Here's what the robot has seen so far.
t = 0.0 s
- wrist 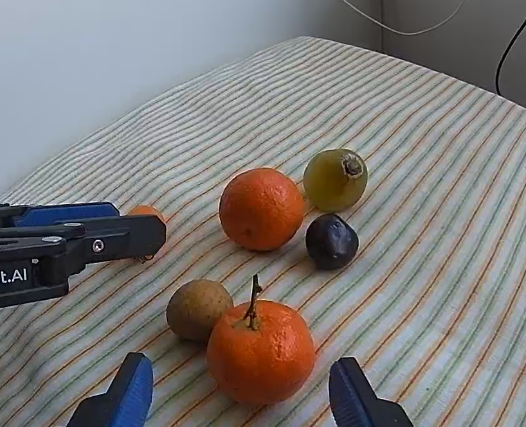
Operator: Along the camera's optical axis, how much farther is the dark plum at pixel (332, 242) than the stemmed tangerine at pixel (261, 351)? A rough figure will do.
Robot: 5 cm
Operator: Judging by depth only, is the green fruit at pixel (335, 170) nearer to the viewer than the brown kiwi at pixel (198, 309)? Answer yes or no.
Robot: no
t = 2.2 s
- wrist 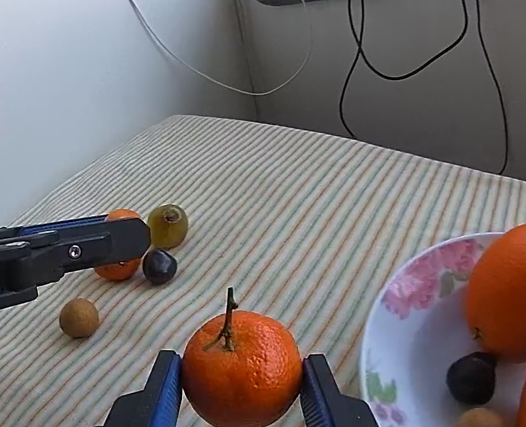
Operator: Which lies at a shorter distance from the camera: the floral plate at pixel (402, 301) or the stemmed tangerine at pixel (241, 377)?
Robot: the stemmed tangerine
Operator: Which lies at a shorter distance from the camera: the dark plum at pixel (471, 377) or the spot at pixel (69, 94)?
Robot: the dark plum at pixel (471, 377)
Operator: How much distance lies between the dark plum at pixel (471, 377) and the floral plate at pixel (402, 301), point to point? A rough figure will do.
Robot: 5 cm
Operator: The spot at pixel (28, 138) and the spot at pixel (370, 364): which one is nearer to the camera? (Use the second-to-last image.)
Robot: the spot at pixel (370, 364)
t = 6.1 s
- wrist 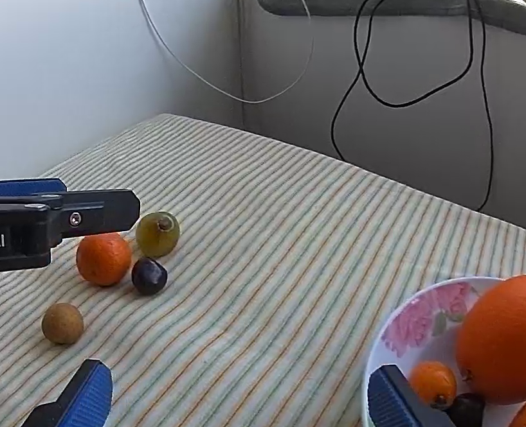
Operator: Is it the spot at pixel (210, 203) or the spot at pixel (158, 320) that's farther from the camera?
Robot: the spot at pixel (210, 203)
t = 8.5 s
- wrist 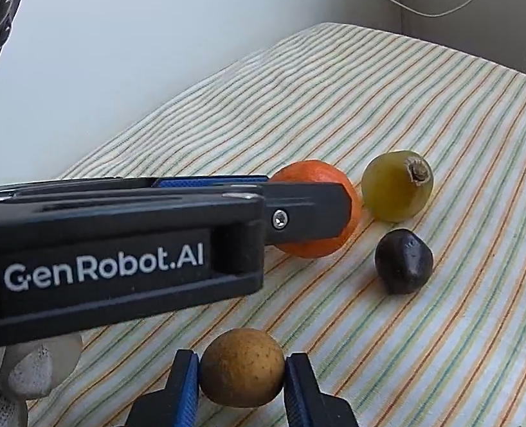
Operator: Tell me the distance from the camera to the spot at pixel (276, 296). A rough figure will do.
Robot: 16 cm
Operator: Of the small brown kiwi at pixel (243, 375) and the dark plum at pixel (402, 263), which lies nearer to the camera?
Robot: the small brown kiwi
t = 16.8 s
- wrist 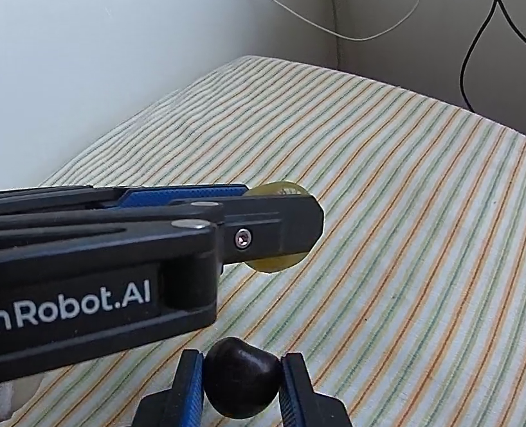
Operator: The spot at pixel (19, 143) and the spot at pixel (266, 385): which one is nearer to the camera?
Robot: the spot at pixel (266, 385)
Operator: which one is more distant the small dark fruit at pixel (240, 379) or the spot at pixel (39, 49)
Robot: the spot at pixel (39, 49)
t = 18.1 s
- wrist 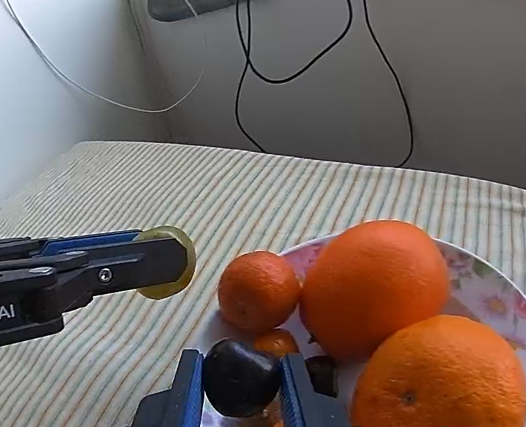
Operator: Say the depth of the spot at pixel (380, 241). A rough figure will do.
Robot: 17 cm
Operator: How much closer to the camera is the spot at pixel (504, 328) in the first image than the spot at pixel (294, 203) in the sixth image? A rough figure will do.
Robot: 18 cm
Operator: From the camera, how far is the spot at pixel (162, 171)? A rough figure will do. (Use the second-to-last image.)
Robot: 26 cm
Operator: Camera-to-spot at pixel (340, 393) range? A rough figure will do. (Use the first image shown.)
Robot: 10 cm
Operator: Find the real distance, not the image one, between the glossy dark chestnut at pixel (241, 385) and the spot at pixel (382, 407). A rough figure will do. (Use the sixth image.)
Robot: 5 cm
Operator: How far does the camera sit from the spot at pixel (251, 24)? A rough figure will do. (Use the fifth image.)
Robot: 41 cm
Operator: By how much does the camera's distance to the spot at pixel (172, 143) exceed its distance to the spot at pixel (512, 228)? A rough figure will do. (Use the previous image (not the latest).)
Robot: 10 cm
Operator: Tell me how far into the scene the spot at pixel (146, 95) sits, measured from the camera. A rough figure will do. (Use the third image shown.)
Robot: 51 cm
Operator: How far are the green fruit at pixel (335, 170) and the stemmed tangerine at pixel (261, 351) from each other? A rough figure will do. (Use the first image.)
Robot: 10 cm
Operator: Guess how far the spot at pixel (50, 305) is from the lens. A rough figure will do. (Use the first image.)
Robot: 18 cm
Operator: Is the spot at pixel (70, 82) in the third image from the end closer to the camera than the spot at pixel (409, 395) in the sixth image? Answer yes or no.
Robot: no
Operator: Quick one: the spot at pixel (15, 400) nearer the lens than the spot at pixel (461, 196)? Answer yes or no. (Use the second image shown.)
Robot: yes
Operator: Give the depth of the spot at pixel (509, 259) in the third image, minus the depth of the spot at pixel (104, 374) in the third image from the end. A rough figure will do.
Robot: 13 cm
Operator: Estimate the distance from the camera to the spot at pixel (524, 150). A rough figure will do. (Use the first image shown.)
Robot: 22 cm
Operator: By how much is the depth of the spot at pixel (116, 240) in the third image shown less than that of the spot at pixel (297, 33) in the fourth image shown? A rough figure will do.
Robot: 11 cm
